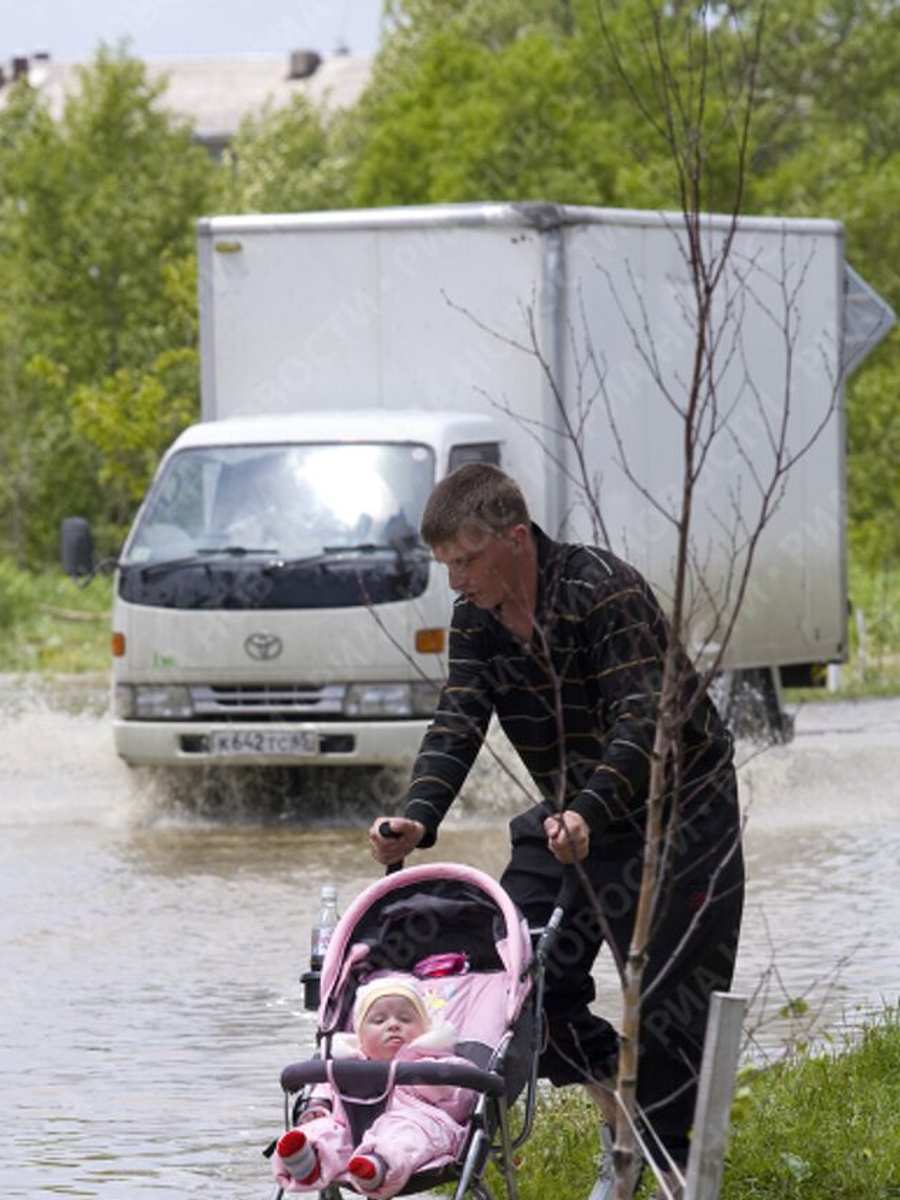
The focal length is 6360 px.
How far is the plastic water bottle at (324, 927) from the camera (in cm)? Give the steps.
Endpoints: (334, 885), (314, 971)
True size ≈ 20.5 cm
Apparent size = √((334 − 314)² + (971 − 885)²) = 88 px
Depth = focal length × true size / apparent size = 6360 × 20.5 / 88 = 1481.6 cm
